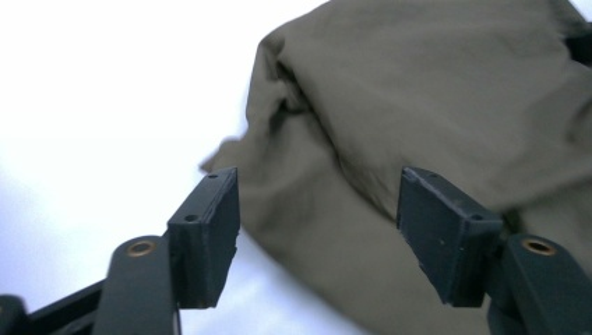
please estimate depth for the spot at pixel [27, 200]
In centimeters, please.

16.5 cm.

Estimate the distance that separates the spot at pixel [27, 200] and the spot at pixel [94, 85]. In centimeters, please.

8.2 cm.

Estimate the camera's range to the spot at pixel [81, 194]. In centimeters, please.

16.9 cm.

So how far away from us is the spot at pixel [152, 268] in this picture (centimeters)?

6.1 cm.

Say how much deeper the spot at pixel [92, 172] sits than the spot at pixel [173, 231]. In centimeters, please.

10.5 cm.

